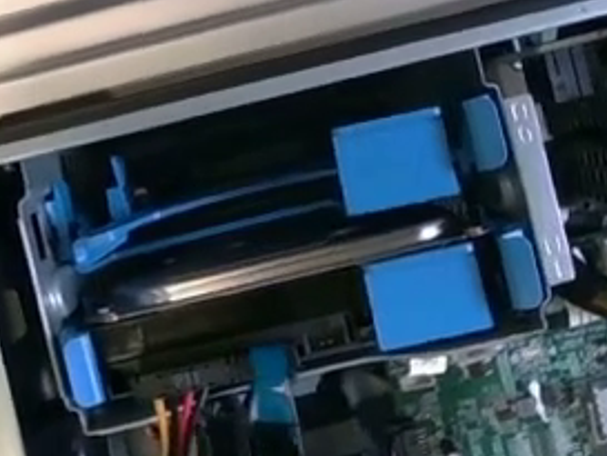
1. camera to the spot at pixel <32, 134> longer than camera to the disk seen at <234, 274>? Return a boolean.
False
2. camera to the spot at pixel <419, 370> longer than camera to the spot at pixel <516, 61>? Return a boolean.
True
3. camera to the spot at pixel <94, 125> longer than camera to the spot at pixel <534, 43>? Return a boolean.
False
4. camera to the spot at pixel <410, 285> longer than camera to the spot at pixel <118, 45>? Return a boolean.
False
